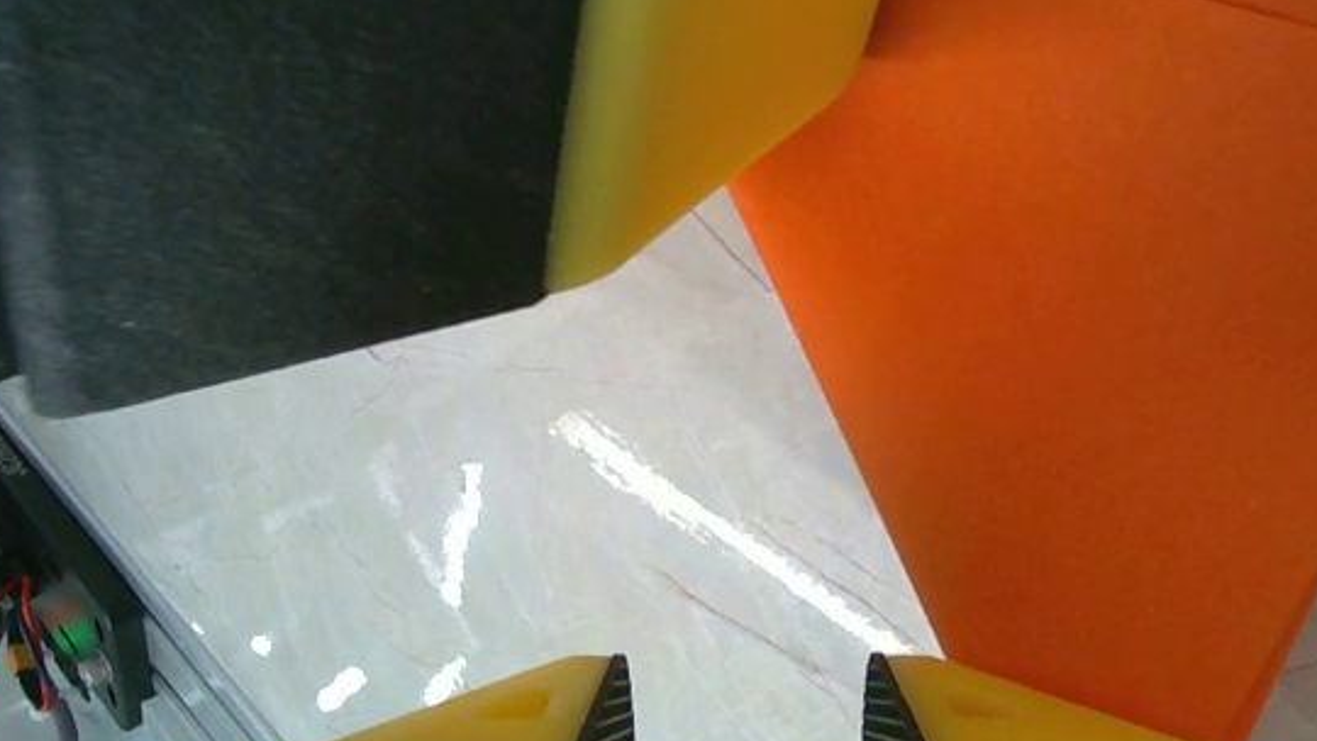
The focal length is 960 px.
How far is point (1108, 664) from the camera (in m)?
0.090
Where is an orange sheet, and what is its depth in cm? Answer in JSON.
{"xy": [1120, 247], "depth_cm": 8.0}
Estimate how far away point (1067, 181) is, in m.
0.081
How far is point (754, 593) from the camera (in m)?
0.124
